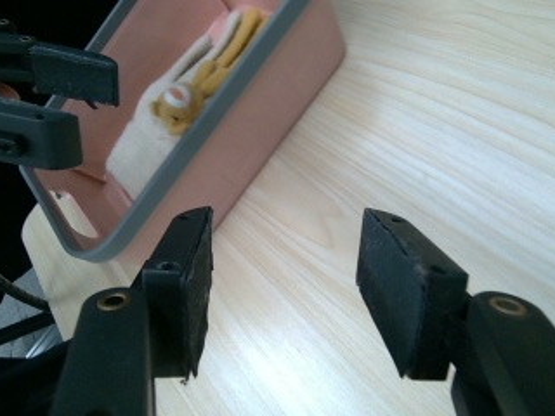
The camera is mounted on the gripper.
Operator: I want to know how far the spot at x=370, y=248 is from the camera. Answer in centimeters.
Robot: Its depth is about 9.9 cm.
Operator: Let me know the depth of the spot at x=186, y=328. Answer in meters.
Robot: The camera is 0.071 m from the spot at x=186, y=328.
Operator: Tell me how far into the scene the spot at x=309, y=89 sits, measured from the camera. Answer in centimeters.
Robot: Depth: 29.6 cm.
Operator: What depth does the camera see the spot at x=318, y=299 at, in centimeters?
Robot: 25.3 cm.
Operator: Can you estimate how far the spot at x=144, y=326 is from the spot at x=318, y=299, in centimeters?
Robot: That's roughly 20.3 cm.
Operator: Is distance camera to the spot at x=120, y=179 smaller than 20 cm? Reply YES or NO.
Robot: NO
